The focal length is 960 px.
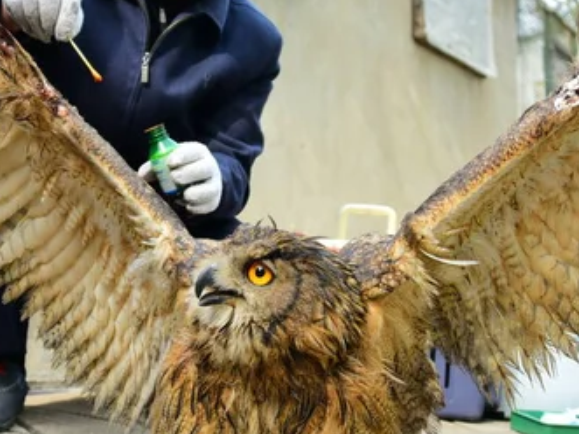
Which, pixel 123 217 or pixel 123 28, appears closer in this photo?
pixel 123 217

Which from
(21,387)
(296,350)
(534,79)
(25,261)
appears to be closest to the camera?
(296,350)

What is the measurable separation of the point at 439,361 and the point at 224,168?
1556 millimetres

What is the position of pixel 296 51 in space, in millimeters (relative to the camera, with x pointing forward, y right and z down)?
(7153, 51, -1231)

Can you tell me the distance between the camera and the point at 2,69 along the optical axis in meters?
2.52

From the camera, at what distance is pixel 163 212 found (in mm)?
2663

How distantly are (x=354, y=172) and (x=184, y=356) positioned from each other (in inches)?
219

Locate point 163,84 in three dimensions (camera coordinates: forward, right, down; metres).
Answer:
(3.33, -0.44, -0.46)

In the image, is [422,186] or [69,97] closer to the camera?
[69,97]

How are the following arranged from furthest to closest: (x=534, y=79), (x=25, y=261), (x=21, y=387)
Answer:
(x=534, y=79)
(x=21, y=387)
(x=25, y=261)

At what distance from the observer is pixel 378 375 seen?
8.07 feet

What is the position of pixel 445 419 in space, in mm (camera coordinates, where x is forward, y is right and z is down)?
(4519, 718, 936)

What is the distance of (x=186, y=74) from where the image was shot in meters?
3.39

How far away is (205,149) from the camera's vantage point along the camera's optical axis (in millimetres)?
3156

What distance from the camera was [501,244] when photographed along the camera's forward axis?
270cm

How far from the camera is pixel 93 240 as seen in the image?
2.88m

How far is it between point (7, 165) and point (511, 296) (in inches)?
59.7

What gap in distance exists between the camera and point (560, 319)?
9.05 ft

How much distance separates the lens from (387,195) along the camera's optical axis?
8.51 m

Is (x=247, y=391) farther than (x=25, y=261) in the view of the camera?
No

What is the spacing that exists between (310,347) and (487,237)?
629mm

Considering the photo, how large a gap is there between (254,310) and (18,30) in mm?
1383

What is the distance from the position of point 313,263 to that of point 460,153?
7.76 meters
